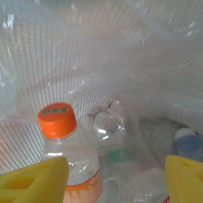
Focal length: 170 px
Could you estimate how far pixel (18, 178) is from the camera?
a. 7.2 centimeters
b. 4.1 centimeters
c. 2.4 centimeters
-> a
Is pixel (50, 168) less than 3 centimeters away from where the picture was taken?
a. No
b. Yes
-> a
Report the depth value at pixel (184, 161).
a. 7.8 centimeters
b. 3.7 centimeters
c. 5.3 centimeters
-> a
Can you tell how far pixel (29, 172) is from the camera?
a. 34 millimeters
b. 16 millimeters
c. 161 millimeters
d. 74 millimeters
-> d
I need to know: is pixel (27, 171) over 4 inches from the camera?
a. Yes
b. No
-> b
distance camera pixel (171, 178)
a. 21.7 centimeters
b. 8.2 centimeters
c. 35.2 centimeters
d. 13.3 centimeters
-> b
